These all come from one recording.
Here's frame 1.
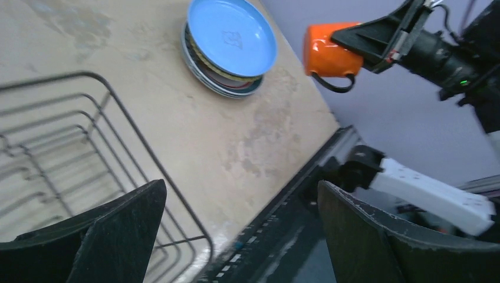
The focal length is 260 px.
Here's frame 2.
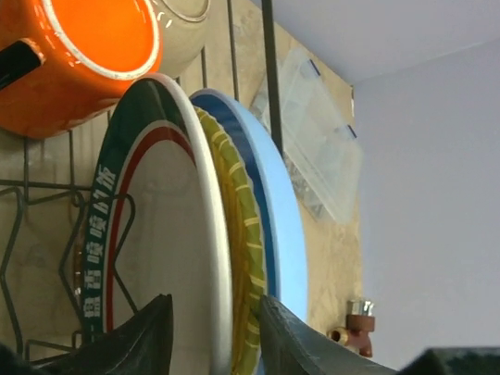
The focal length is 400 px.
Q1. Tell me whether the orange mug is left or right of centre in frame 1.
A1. right

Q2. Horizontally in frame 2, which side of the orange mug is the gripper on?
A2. right

